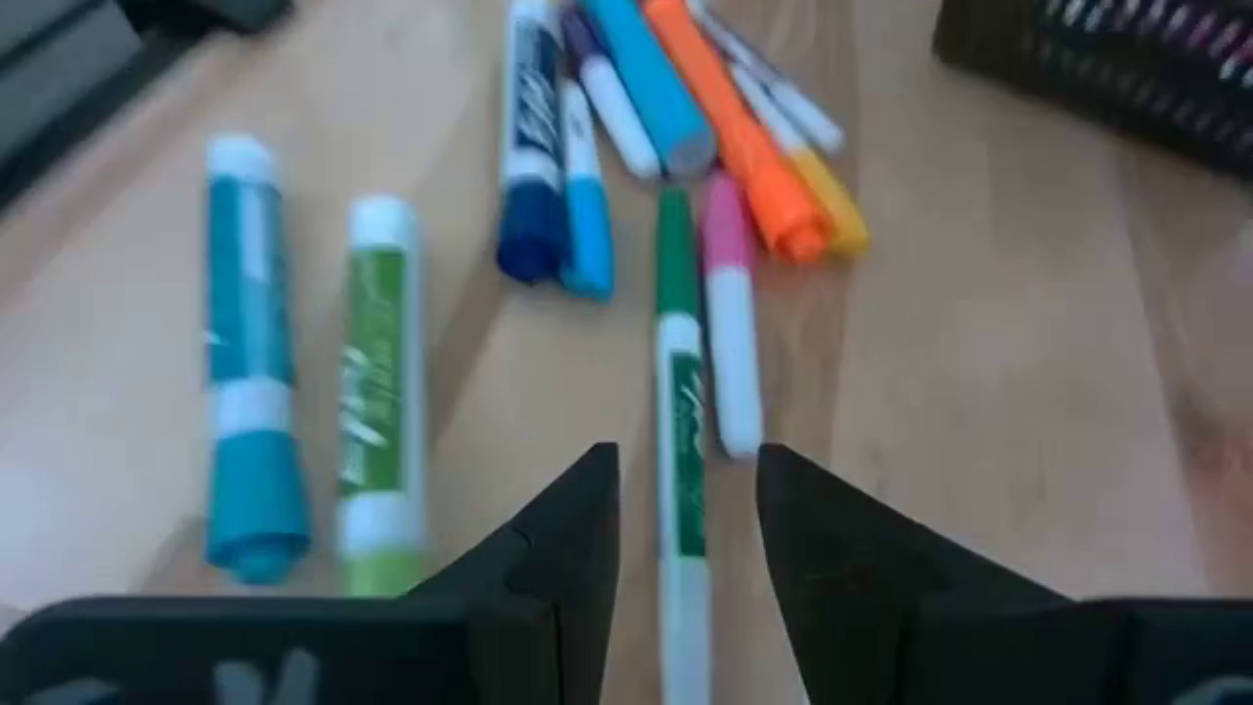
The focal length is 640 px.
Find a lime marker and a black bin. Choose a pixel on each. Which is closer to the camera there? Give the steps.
Lime marker: at (376, 392), depth: about 13.3 cm
Black bin: at (1116, 57), depth: about 21.3 cm
Comparison: 13.3 < 21.3
Closer: lime marker
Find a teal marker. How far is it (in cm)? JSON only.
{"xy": [249, 392], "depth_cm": 13.2}
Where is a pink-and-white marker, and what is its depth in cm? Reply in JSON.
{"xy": [729, 335], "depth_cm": 15.7}
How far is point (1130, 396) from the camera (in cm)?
16.8
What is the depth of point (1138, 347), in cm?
17.7
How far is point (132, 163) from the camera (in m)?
0.19
